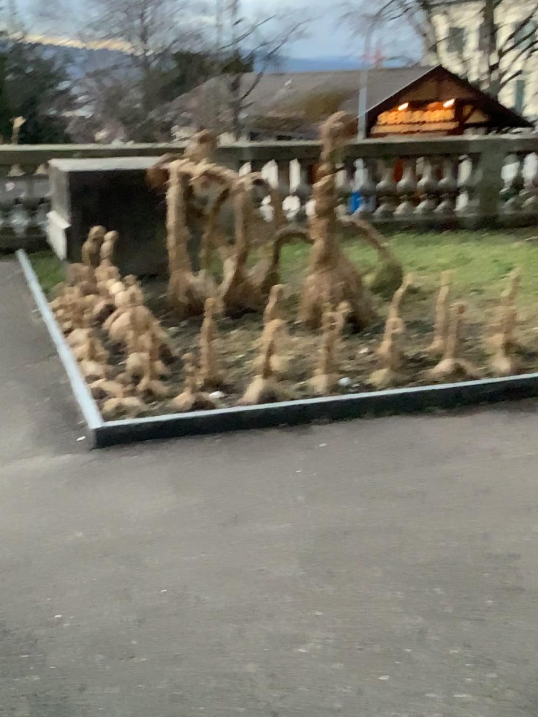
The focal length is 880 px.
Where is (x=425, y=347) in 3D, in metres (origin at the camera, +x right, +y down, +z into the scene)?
(0.85, -0.06, 4.85)

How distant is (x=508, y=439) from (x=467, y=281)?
1.36 metres

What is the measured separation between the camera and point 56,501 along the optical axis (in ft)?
10.8

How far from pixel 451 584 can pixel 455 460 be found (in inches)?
39.4

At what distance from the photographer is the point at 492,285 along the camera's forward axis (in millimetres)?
4974

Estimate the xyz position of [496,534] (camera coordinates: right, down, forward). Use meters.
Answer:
(0.78, 0.61, 3.08)

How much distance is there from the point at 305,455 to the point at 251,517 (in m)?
0.62

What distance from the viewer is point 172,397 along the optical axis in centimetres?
426

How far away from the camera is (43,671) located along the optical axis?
7.57 feet

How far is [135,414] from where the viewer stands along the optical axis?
4047 millimetres

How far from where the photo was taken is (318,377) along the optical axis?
4557 mm

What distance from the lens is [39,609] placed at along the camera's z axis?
2589 mm

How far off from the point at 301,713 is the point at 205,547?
0.88m

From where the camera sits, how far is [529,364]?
4.83 m

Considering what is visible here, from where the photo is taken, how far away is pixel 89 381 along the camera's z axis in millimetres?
4446

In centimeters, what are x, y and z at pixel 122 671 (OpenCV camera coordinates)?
(-38, 82, 232)
